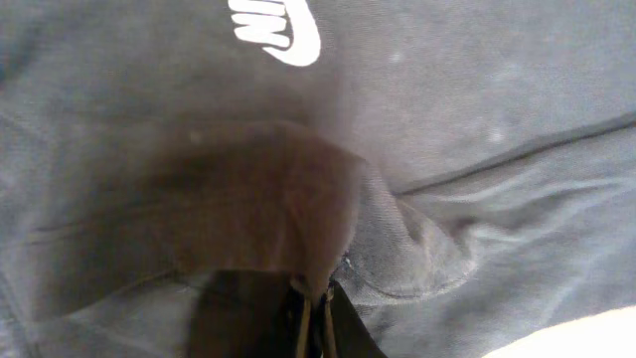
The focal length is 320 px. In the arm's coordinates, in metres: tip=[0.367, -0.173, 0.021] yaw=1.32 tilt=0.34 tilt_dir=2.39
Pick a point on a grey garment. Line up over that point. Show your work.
Grey garment: at (451, 86)
Where the gripper would land: (306, 264)
Offset right in the picture ≈ 0.054 m
Offset up in the picture ≈ 0.064 m
Picture right, in the arm's axes = (cos(yaw), sin(yaw)) = (cos(1.32), sin(1.32)) = (0.248, 0.969)
Picture up, in the arm's axes = (-sin(yaw), cos(yaw)) = (-0.969, 0.248)
Move = offset right × picture right + offset up × picture up = 0.054 × (0.248, 0.969) + 0.064 × (-0.969, 0.248) = (-0.049, 0.068) m
New position = tip + move = (0.367, -0.173) + (-0.049, 0.068) = (0.318, -0.105) m
Length of the move = √((-0.049)² + 0.068²) = 0.084 m
Lined up already (within 0.02 m)? 0.084 ≥ 0.02, so no
